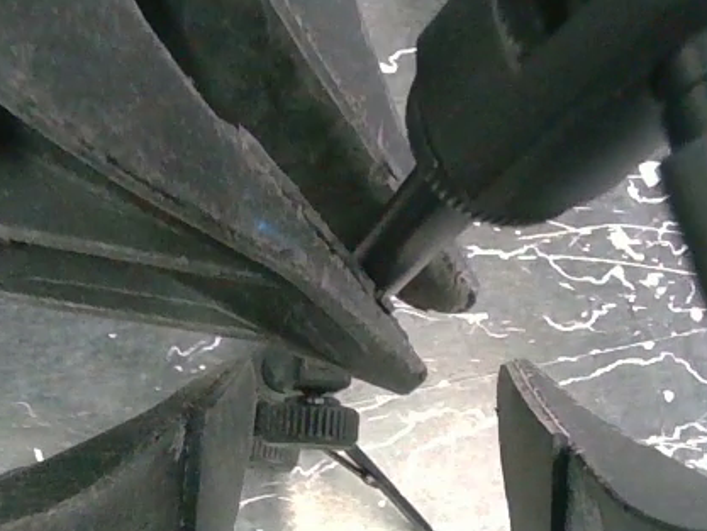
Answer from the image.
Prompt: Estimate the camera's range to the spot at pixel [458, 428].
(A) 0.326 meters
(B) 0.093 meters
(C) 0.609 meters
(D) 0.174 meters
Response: (A) 0.326 meters

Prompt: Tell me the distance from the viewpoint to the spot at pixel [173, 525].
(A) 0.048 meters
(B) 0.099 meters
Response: (B) 0.099 meters

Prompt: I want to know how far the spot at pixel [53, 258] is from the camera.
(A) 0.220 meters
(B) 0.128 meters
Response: (B) 0.128 meters

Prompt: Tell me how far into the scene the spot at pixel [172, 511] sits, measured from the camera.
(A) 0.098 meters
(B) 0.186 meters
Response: (A) 0.098 meters

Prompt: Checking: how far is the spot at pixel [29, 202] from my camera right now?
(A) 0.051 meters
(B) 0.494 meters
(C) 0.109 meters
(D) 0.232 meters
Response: (C) 0.109 meters

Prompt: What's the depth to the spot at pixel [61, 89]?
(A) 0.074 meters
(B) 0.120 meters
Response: (A) 0.074 meters

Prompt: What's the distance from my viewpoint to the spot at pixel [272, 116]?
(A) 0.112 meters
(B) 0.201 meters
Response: (A) 0.112 meters

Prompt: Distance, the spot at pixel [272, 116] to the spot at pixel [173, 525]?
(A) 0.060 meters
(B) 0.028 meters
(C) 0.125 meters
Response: (A) 0.060 meters

